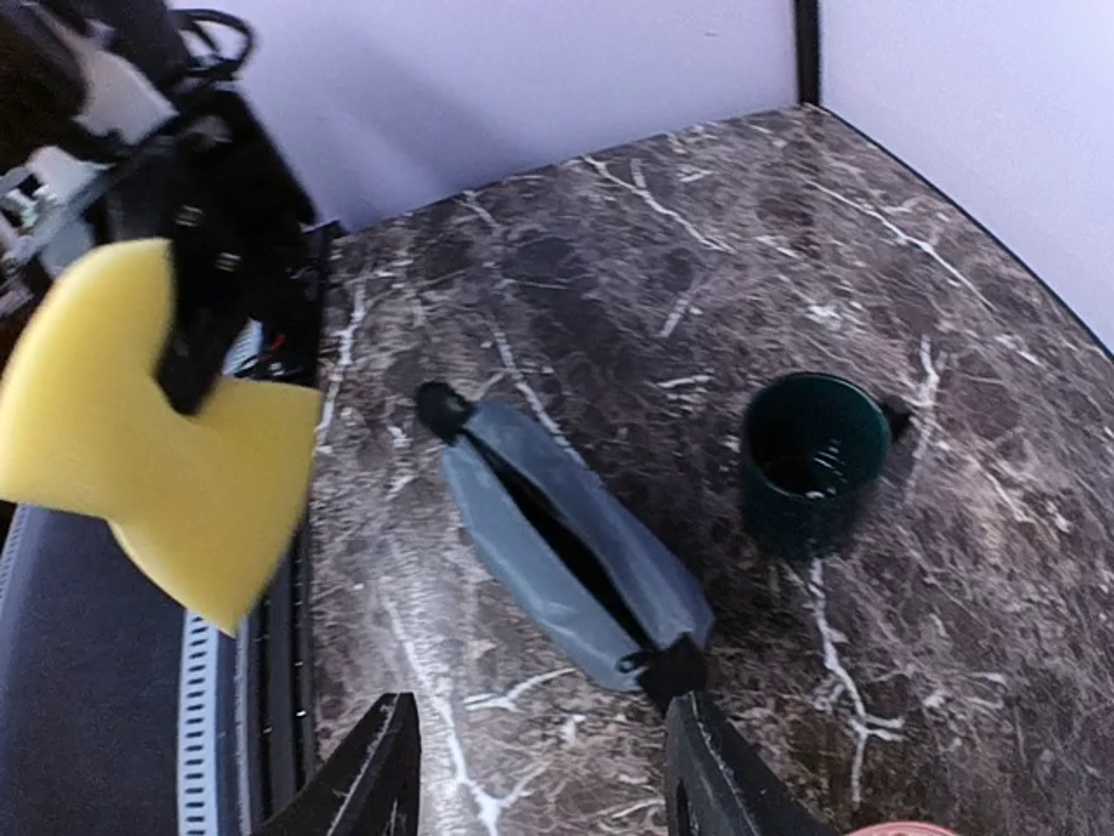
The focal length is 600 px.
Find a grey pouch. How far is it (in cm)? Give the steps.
Pixel: (589, 573)
Opposite edges: (509, 587), (607, 491)
Size in pixels = √((607 - 509)² + (587 - 491)²) = 137 px
Physical size ≈ 7.2 cm
Depth = focal length × physical size / size in pixels = 600 × 7.2 / 137 = 31.5 cm
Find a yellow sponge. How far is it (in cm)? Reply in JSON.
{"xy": [199, 492], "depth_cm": 11.7}
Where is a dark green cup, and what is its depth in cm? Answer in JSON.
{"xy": [818, 439], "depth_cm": 35.6}
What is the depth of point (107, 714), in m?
0.369
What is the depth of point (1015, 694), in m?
0.251
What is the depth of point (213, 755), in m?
0.337
